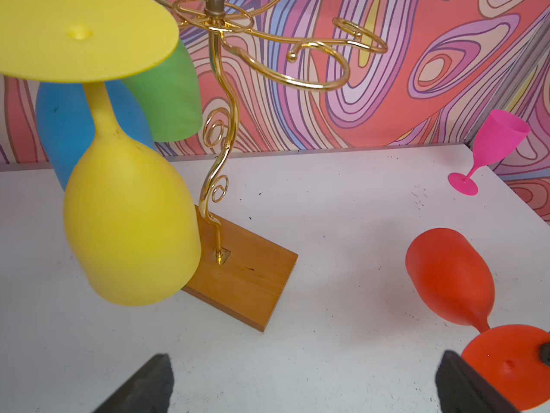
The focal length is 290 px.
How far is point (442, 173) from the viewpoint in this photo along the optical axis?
2.268 feet

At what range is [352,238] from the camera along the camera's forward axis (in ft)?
1.704

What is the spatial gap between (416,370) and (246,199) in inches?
14.68

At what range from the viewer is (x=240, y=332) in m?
0.390

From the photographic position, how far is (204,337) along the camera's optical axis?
0.381m

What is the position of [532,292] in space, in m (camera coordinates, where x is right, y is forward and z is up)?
(0.472, 0.489, -0.147)

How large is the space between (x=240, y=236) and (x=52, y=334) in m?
0.250

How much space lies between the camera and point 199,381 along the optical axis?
0.348 m

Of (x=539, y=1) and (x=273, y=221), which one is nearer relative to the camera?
(x=273, y=221)

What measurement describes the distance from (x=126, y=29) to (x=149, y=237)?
0.104m

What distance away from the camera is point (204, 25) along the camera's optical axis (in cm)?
20.8

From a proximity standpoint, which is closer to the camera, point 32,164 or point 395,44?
point 32,164

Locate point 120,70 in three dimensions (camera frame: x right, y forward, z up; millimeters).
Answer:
(-57, 114, 47)

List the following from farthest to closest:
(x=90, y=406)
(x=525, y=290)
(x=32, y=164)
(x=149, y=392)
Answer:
(x=32, y=164), (x=525, y=290), (x=90, y=406), (x=149, y=392)

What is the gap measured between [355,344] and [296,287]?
11.1 cm

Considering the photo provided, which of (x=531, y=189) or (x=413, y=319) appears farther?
(x=531, y=189)

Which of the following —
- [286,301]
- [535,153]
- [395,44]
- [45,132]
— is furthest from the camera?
[535,153]

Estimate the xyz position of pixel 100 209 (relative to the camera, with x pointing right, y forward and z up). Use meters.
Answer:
(-0.095, 0.168, -0.002)

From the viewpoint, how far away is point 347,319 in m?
0.418

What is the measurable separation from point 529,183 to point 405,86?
16.67 inches

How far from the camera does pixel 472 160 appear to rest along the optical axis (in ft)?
2.461

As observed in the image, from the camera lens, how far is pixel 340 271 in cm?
47.0

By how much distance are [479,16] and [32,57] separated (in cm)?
78.5
